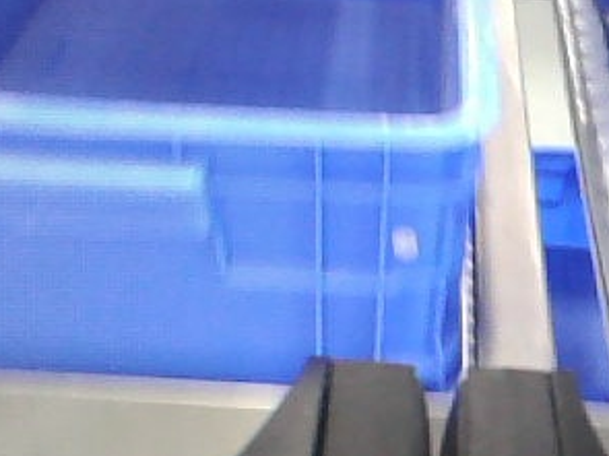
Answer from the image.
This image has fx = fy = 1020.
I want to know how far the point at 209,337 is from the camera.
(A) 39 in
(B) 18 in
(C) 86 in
B
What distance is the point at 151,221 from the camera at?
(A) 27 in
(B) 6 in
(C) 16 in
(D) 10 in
C
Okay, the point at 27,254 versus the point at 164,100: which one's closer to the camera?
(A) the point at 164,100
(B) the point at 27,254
B
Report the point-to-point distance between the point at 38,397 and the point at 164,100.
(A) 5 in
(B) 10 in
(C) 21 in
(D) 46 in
B
